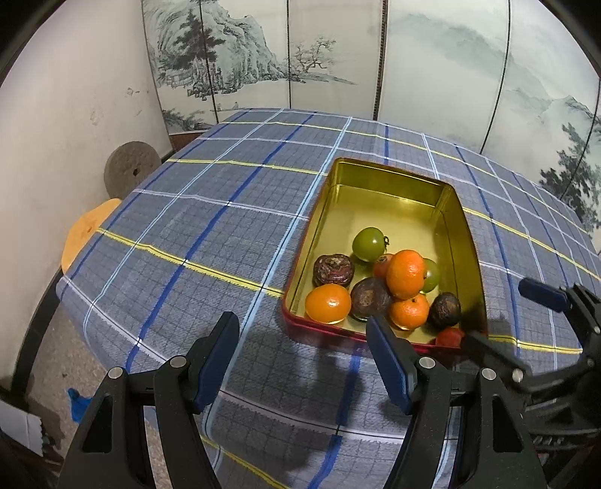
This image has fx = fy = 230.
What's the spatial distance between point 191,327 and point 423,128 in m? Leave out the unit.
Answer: 1.021
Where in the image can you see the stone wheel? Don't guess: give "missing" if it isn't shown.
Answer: 130,173
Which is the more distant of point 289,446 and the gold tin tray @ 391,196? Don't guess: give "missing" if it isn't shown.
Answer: gold tin tray @ 391,196
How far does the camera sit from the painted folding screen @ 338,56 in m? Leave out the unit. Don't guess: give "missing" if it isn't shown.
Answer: 0.697
